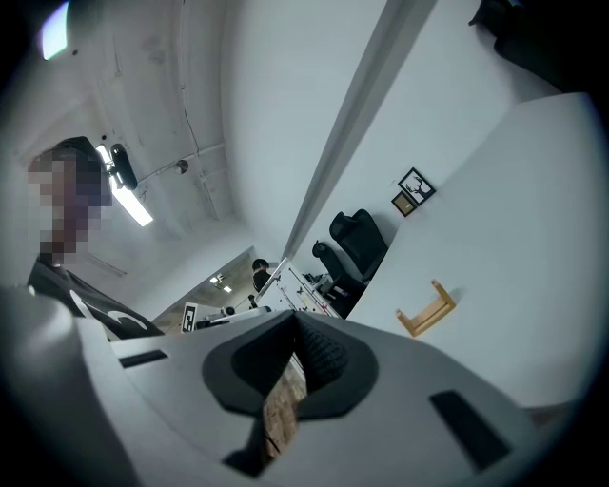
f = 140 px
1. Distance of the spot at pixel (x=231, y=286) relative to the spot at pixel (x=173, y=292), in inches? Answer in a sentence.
As the crow flies, the spot at pixel (x=173, y=292) to the spot at pixel (x=231, y=286) is 104.1in.
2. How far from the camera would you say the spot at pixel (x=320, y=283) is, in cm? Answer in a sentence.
In this image, the depth of the spot at pixel (x=320, y=283) is roughly 181.7cm.
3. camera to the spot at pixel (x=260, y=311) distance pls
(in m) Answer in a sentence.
Seen from the camera, the spot at pixel (x=260, y=311) lies at a depth of 0.185m.
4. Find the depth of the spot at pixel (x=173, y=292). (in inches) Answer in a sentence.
Measured from the camera, the spot at pixel (x=173, y=292) is 75.6in away.
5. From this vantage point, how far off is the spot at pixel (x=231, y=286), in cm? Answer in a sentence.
The distance from the camera to the spot at pixel (x=231, y=286) is 448.1cm.
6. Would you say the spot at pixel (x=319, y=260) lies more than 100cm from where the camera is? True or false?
true
